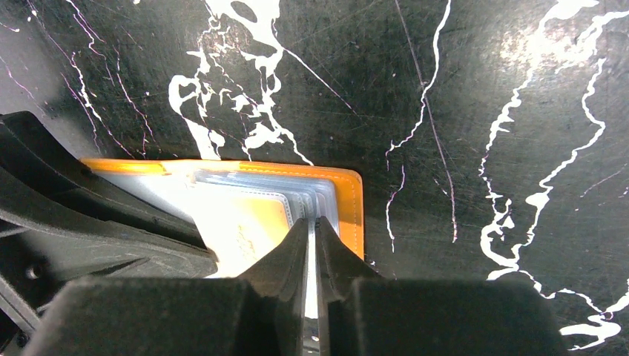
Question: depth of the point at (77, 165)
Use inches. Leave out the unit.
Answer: 6.6

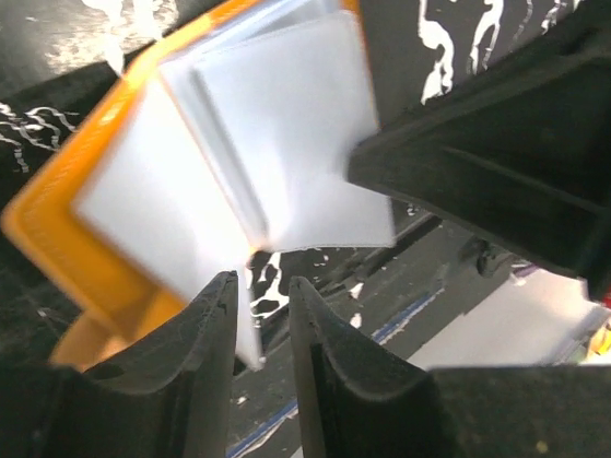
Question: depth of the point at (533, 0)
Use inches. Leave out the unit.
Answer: 10.9

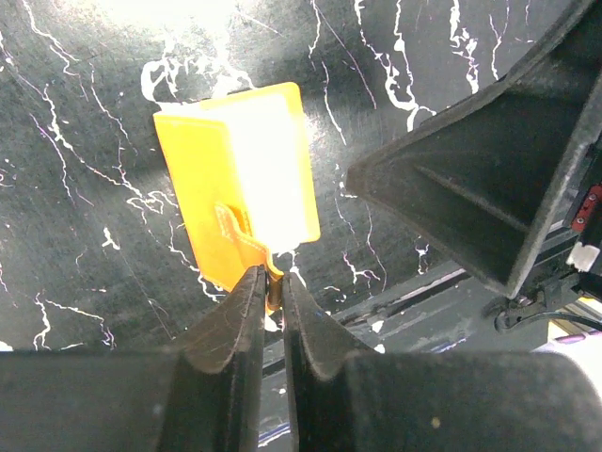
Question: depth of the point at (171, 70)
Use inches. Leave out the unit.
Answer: 8.5

